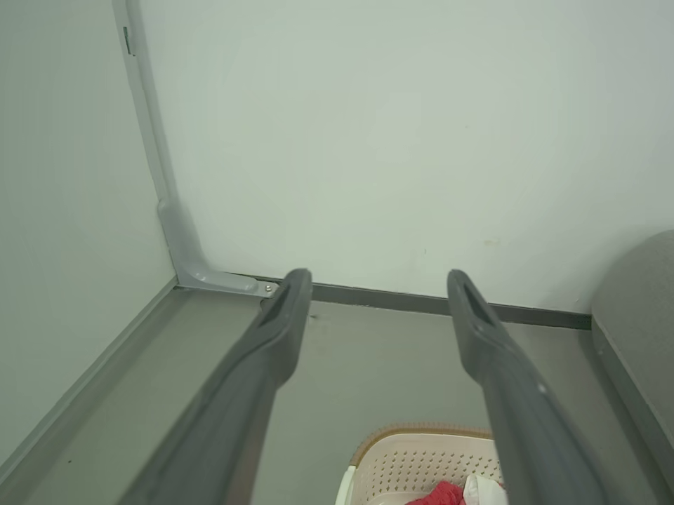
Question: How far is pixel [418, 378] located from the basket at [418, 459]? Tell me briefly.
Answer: It comes to 20.4 cm.

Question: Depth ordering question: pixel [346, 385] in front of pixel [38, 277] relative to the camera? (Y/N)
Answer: N

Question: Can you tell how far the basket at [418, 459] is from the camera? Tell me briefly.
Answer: Close to 43.1 cm.

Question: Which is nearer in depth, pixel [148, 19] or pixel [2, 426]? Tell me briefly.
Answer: Pixel [2, 426].

